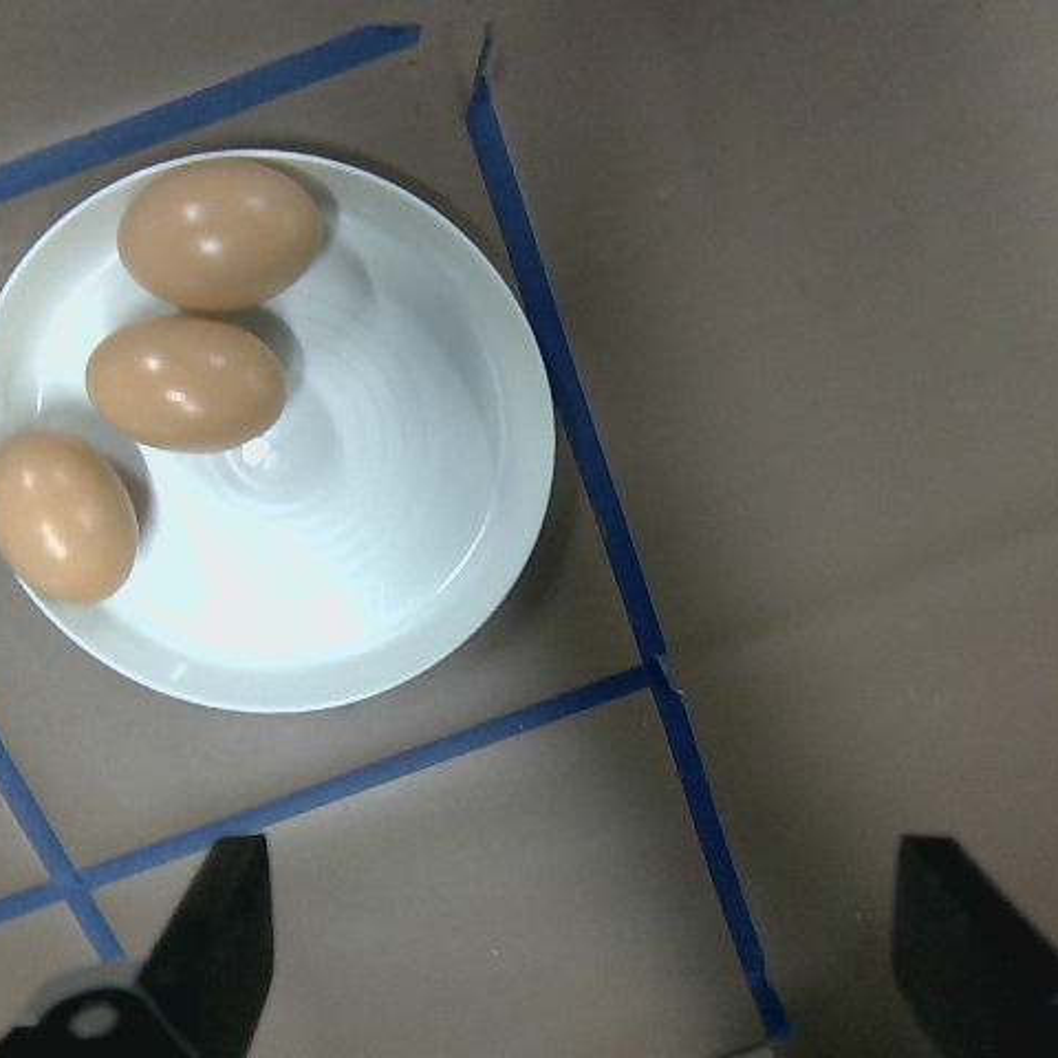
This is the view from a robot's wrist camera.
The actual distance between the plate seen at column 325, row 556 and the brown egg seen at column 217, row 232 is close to 11.5 centimeters.
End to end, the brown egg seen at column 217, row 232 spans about 5.9 centimeters.
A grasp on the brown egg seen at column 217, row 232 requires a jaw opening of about 4.2 centimeters.
